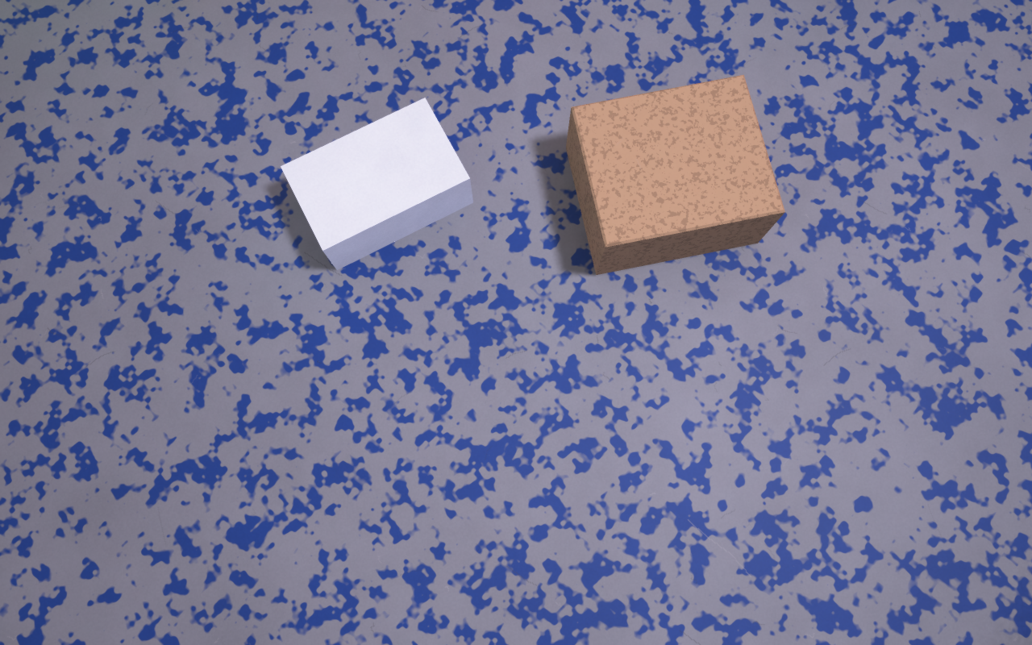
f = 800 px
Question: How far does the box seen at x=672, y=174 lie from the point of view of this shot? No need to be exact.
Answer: Close to 289 millimeters.

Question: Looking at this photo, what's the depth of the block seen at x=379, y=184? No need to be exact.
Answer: It's about 300 millimeters away.

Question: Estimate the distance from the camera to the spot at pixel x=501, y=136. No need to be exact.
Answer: 331 millimeters from the camera.

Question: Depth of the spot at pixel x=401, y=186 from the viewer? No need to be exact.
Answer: Roughly 300 millimeters from the viewpoint.

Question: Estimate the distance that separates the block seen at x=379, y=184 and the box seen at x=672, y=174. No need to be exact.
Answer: Looks like 108 millimeters.

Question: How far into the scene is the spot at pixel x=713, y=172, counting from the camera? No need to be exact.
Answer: Looks like 289 millimeters.

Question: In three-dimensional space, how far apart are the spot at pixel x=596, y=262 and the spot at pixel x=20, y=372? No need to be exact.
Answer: Approximately 225 millimeters.

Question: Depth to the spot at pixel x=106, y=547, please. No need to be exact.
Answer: It's about 293 millimeters away.

